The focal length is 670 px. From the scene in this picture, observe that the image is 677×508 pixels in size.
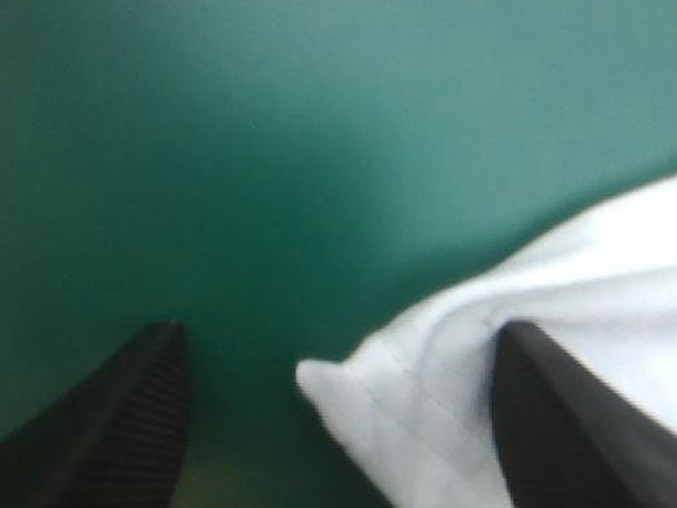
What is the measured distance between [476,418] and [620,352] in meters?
0.028

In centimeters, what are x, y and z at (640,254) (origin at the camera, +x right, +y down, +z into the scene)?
(5.3, 0.0, 12.0)

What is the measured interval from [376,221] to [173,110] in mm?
41

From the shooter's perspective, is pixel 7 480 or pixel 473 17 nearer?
pixel 7 480

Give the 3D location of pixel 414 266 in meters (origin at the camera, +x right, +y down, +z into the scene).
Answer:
(0.014, 0.002, 0.122)

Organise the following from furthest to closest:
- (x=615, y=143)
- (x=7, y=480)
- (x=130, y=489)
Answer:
1. (x=615, y=143)
2. (x=130, y=489)
3. (x=7, y=480)

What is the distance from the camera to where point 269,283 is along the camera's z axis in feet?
0.400

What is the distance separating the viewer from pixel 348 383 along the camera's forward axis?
0.403ft

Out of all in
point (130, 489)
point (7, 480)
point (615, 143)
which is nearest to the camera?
point (7, 480)

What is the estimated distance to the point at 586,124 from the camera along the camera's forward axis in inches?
4.68

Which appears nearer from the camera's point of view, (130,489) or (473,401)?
(130,489)

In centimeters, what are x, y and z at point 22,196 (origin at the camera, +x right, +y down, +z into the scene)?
(-5.5, -1.0, 11.8)

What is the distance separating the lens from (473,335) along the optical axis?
12.2 cm

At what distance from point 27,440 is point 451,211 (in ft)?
0.245

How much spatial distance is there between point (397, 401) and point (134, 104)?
0.070 metres

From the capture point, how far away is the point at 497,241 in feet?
0.400

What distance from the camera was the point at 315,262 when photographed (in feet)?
0.399

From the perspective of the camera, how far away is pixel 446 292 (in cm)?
12.0

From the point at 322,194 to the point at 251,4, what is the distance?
3.5cm

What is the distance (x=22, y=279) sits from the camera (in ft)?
0.394

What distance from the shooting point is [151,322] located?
4.81 inches

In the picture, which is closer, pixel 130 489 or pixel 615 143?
pixel 130 489
